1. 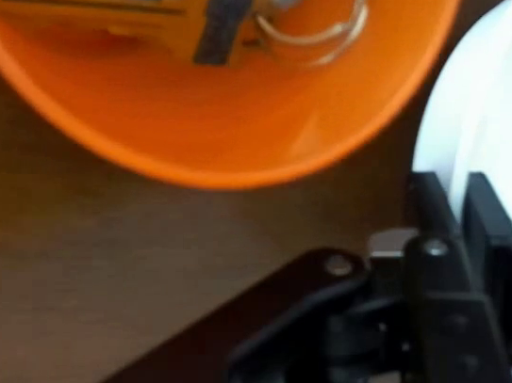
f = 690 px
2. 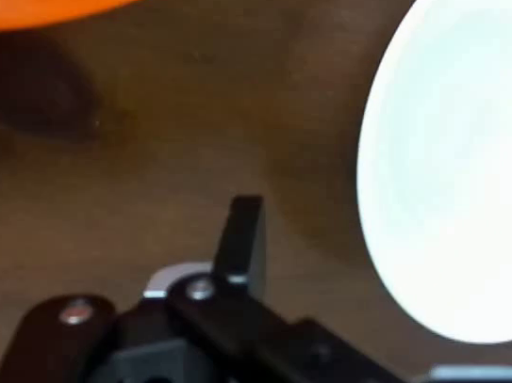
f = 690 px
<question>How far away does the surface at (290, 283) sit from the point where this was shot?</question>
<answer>It's about 240 mm away.</answer>
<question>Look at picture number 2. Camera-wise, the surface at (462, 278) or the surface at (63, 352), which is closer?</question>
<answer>The surface at (63, 352), I think.</answer>
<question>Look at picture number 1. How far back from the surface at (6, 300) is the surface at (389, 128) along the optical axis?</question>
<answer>by 42 mm</answer>
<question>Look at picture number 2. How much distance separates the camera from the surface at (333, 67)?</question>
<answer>Approximately 223 mm.</answer>
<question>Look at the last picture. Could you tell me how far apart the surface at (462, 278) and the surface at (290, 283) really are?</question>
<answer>Estimated: 72 mm.</answer>
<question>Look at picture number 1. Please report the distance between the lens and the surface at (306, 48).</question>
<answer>About 142 mm from the camera.</answer>
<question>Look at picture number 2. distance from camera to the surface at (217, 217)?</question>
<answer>Somewhere near 221 mm.</answer>
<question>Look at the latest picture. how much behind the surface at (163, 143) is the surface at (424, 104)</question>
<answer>That's about 32 mm.</answer>
